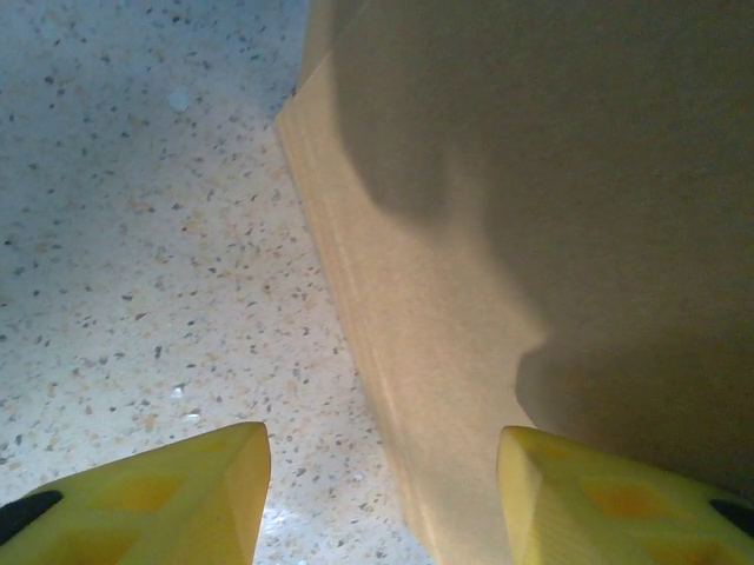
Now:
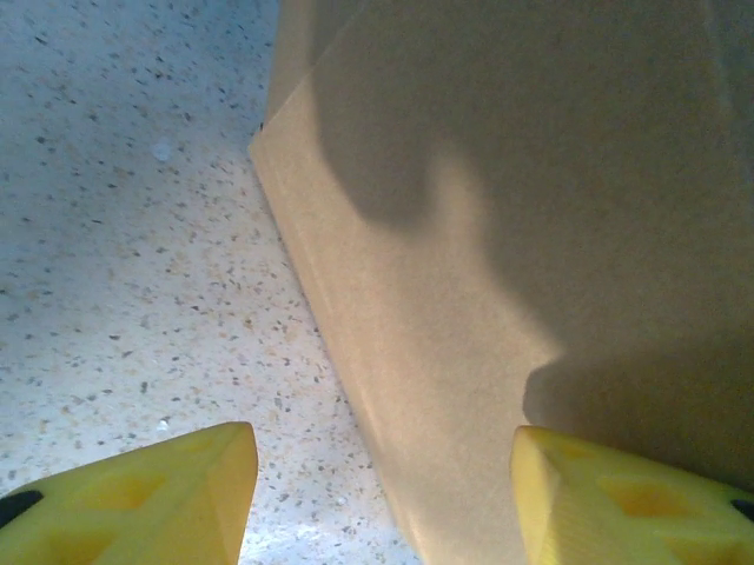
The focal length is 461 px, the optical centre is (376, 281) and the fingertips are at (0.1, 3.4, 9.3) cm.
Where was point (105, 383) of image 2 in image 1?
[117, 345]
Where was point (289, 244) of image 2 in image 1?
[309, 210]
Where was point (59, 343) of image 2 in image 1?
[69, 301]
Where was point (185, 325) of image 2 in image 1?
[201, 288]
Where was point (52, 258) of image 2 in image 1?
[61, 209]
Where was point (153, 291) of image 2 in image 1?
[169, 250]
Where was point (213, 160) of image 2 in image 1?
[233, 114]
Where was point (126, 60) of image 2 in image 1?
[141, 0]
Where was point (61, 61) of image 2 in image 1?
out of view
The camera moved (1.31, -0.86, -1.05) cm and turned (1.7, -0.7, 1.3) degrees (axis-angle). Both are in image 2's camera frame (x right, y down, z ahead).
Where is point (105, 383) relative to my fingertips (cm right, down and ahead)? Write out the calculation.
Match in image 1: (117, 345)
Lens distortion: small
Corrected for the turn = (117, 345) rotated by (-1.7, 0.7, -1.3) degrees = (125, 364)
Shift in x = 125 - 105 = 20 px
Pixels from centre = 125 - 376 = -251 px
Depth = (focal length * move right - pixels from centre * move ahead) / shift = (461 * 1.31 - (-251) * (-1.05)) / 20 = (603.91 - 263.55) / 20 = 340.36 / 20 = 17.0 cm
Right of the camera ~ -10.2 cm
Down from the camera ~ 3.8 cm
Offset = (right, down, depth) - fingertips = (-10.2, 3.8, 17.0) - (0.1, 3.4, 9.3) = (-10.3, 0.4, 7.7) cm
Between the fingers? no
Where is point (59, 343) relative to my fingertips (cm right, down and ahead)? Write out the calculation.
Match in image 1: (69, 301)
Lens distortion: small
Corrected for the turn = (69, 301) rotated by (-1.7, 0.7, -1.3) degrees = (77, 321)
Shift in y = 321 - 343 = -22 px
Pixels from centre = 321 - 281 = 40 px
Depth = (focal length * move down - pixels from centre * move ahead) / shift = (461 * (-0.86) - 40 * (-1.05)) / (-22) = (-396.46 - (-42)) / (-22) = -354.46 / (-22) = 16.1 cm
Right of the camera ~ -11.3 cm
Down from the camera ~ 2.2 cm
Offset = (right, down, depth) - fingertips = (-11.3, 2.2, 16.1) - (0.1, 3.4, 9.3) = (-11.4, -1.2, 6.8) cm
Between the fingers? no
